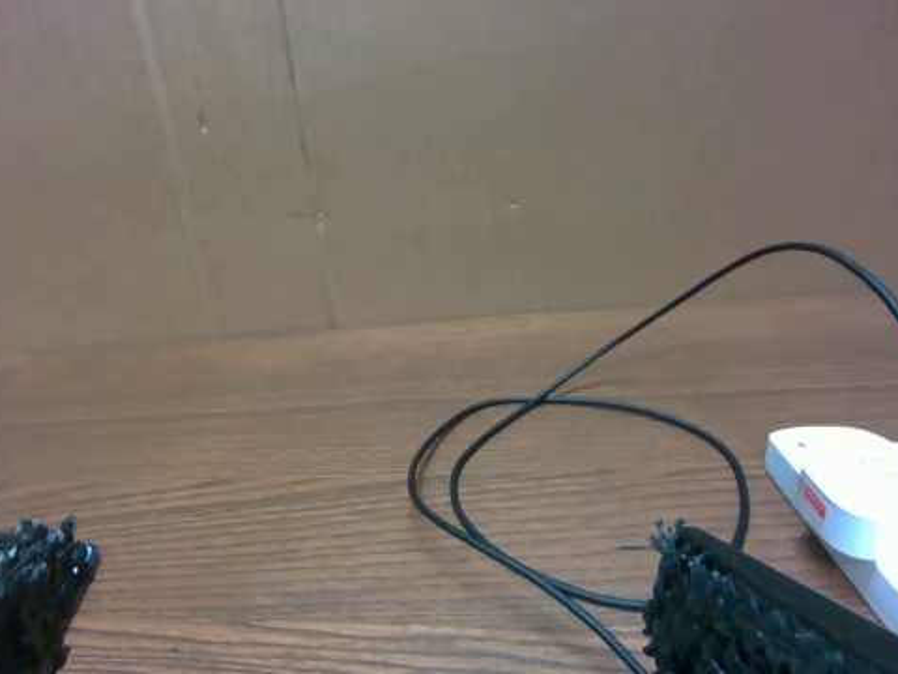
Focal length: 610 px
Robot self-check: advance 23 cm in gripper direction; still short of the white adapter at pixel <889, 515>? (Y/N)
N
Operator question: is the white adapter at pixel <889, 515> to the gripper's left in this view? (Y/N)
N
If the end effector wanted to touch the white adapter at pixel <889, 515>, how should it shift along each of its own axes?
right 22.2 cm; down 10.7 cm; forward 13.2 cm
